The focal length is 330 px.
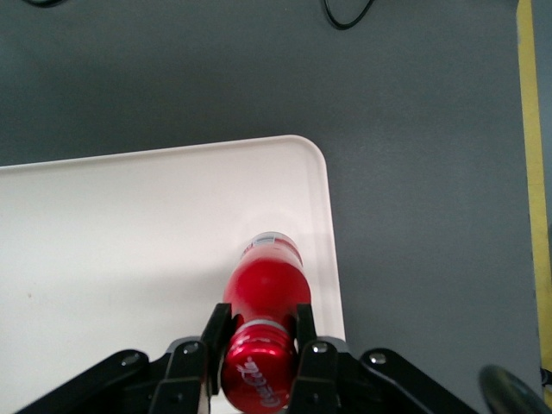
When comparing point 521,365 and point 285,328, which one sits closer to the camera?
point 285,328

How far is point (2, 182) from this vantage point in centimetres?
32.3

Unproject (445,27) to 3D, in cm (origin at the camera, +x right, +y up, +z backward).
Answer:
(17.0, 18.5, -33.8)

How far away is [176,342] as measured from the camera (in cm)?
11.4

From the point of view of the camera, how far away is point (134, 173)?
1.074 feet

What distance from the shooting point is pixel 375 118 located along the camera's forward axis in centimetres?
33.5

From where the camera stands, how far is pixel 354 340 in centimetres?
33.0

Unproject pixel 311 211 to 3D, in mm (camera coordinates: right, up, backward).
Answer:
(32, -4, -330)

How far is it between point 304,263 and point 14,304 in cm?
28.8

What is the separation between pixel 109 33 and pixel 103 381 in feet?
1.135

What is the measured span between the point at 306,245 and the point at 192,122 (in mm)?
166

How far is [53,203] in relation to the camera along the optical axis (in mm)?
325

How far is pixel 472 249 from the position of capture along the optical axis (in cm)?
33.3

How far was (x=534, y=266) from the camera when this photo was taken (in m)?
0.336

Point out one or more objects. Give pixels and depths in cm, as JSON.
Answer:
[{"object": "tray", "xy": [121, 250], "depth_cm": 32.6}, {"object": "coke bottle", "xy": [266, 289], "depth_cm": 15.4}]

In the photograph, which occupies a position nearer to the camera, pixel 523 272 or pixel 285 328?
pixel 285 328

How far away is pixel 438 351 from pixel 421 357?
0.019 m
